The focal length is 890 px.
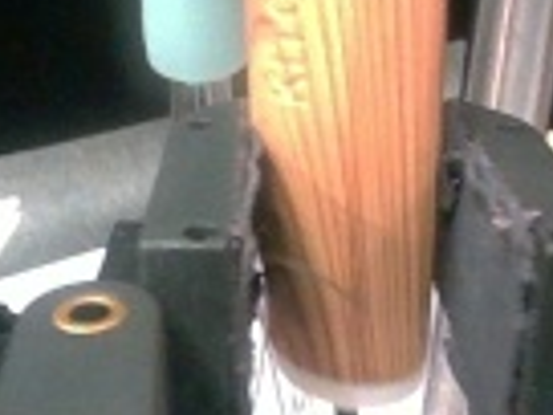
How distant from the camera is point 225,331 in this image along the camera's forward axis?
0.08m

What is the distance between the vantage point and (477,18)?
167mm

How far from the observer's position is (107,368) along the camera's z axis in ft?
0.22

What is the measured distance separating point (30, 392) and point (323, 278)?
0.04 metres

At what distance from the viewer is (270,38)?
94 millimetres

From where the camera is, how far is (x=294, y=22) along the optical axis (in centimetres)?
9.1

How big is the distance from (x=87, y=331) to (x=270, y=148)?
3.7cm

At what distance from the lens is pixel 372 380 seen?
4.07 inches

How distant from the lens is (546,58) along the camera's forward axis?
0.17 meters

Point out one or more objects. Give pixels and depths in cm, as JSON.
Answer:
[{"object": "wooden handle", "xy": [343, 18], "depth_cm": 9.0}]

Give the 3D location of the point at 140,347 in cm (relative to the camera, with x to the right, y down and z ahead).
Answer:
(-1.0, 1.1, 6.8)

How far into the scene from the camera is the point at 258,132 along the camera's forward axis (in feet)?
0.34

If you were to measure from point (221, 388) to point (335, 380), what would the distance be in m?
0.03

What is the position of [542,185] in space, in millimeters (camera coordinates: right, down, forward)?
(26, -2, 87)
